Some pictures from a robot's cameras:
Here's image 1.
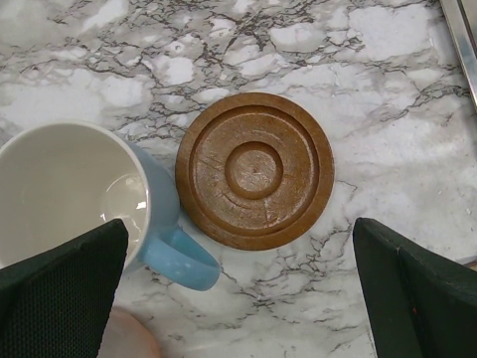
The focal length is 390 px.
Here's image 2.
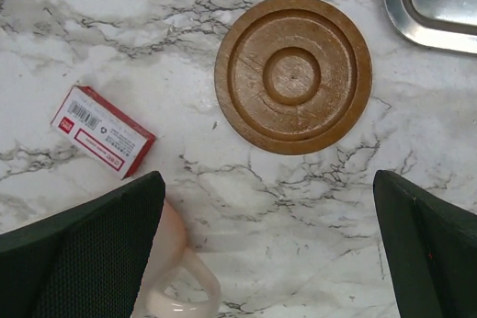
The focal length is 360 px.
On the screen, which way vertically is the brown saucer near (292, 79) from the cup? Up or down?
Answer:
up
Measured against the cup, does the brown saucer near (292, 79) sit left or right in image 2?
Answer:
right
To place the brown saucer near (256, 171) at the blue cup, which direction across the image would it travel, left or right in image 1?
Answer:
left
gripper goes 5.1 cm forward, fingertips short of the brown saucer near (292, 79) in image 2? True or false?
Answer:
true
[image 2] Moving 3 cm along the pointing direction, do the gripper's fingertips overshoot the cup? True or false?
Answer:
true
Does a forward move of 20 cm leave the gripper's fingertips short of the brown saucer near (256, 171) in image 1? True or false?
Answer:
false
